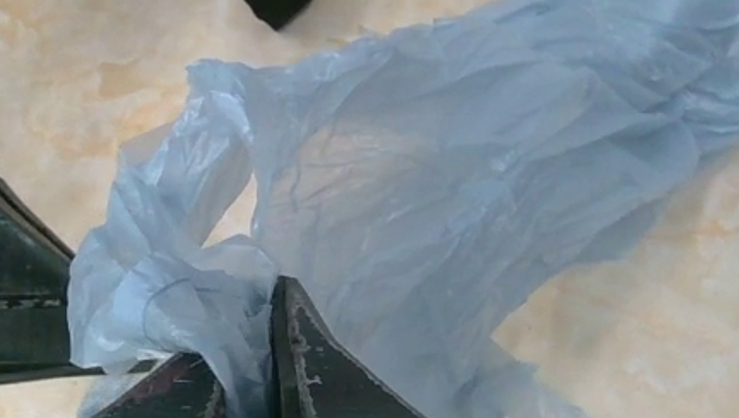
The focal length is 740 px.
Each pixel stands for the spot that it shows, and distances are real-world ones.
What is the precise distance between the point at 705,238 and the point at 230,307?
0.834ft

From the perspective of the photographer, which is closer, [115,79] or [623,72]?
[623,72]

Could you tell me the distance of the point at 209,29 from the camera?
437 millimetres

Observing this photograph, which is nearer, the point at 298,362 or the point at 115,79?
the point at 298,362

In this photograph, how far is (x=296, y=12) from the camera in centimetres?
41.7

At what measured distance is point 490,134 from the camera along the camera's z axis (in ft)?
0.762

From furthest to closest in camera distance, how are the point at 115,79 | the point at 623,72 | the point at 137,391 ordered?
1. the point at 115,79
2. the point at 623,72
3. the point at 137,391

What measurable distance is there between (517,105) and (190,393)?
0.175 m

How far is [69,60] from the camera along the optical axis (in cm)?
45.8

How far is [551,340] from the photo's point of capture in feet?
1.048

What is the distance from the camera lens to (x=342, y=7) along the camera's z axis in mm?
418

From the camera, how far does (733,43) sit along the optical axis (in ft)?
0.963

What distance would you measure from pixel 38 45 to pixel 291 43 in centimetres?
18.6

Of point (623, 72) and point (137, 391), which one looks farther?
point (623, 72)

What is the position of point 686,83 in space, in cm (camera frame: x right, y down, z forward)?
(11.8, -4.8, 29.1)

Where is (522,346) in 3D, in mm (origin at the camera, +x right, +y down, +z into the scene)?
(63, 58, 321)

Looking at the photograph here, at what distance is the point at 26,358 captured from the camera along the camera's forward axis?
204 millimetres

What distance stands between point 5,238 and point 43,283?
0.017m

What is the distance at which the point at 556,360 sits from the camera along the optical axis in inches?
12.43

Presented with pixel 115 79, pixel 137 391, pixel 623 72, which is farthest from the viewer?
pixel 115 79

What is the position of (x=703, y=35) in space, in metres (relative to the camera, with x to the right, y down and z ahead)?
(0.124, -0.065, 0.290)

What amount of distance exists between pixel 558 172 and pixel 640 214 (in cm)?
8.2
